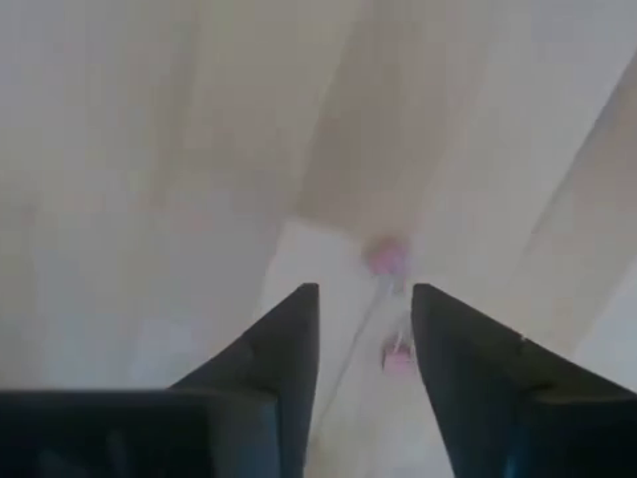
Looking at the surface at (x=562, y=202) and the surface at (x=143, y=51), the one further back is the surface at (x=562, y=202).
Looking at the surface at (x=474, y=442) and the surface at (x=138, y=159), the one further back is the surface at (x=138, y=159).
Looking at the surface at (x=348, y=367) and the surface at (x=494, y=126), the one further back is the surface at (x=348, y=367).
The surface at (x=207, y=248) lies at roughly 17.2 cm from the camera.
